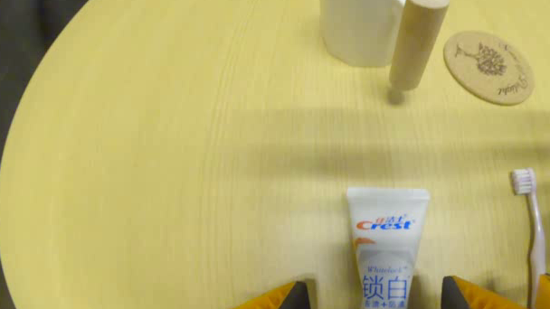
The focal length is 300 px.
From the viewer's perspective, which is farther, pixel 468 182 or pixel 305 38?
pixel 305 38

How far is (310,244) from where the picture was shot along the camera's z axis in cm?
17.0

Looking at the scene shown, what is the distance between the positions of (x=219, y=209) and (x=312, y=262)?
0.073 m

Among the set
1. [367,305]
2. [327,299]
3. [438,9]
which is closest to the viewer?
[438,9]

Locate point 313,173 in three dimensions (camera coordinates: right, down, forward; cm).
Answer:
(2.5, 1.4, 18.8)

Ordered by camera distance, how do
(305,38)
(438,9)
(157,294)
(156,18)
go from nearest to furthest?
(438,9) → (157,294) → (305,38) → (156,18)

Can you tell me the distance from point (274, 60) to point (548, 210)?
0.860 ft

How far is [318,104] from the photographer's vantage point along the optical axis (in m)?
0.208

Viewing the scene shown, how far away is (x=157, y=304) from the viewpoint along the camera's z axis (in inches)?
6.92

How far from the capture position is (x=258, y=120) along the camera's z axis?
21.4 centimetres

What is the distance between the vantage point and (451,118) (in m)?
0.182

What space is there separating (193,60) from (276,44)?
3.23 inches

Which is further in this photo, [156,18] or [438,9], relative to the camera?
[156,18]

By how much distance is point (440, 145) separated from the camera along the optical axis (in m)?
0.176

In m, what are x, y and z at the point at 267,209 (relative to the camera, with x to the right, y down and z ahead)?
(-0.006, 0.039, 0.185)

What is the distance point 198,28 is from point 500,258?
1.187ft

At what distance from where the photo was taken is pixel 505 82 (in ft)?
0.595

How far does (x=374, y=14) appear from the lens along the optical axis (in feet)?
0.528

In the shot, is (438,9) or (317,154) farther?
(317,154)

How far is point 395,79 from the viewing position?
0.571 ft

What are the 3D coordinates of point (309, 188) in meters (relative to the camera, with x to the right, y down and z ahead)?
(0.022, 0.025, 0.184)

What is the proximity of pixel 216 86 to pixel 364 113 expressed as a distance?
0.125m
